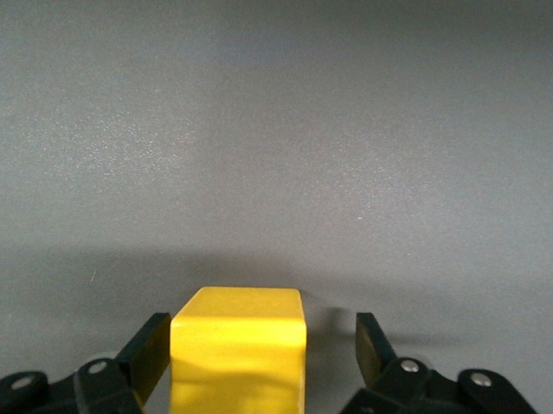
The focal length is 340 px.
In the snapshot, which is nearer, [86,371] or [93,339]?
[86,371]

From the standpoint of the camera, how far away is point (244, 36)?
0.174 meters

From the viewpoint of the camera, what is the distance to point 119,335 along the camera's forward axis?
17.1cm

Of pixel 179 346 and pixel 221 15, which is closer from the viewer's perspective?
pixel 179 346

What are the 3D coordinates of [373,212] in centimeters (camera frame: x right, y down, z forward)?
(4.9, 0.2, 17.2)

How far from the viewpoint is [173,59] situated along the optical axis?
174 millimetres

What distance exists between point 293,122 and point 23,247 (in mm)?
154

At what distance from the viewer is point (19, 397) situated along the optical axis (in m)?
0.094

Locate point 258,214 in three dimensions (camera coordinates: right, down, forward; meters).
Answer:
(-0.010, 0.003, 0.172)

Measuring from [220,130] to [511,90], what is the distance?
0.154 meters

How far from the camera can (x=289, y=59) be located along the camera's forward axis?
0.174 meters

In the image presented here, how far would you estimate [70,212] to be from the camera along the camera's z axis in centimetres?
17.2

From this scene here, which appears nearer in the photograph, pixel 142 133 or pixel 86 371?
pixel 86 371

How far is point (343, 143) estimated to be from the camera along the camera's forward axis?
173 millimetres

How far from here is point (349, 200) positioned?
17.2cm

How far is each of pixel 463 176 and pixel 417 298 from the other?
0.222 ft

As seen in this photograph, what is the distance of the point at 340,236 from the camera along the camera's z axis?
0.171m

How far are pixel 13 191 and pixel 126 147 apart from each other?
64 millimetres

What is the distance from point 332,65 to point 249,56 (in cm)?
4.4

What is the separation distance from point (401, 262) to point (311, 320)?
5.5 cm

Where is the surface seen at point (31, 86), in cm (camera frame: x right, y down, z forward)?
(-13.0, -6.4, 17.4)
